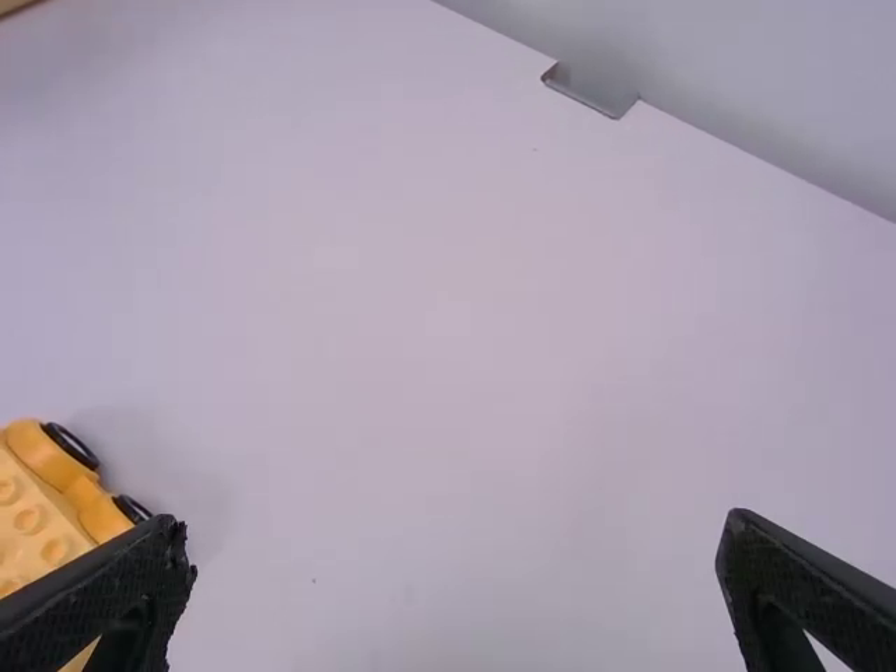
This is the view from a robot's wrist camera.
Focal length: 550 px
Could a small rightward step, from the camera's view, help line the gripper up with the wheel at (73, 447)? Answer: no
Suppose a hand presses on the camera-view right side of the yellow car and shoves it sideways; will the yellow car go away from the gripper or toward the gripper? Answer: away from the gripper
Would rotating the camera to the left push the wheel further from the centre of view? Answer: no
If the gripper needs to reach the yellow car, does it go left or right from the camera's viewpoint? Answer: left
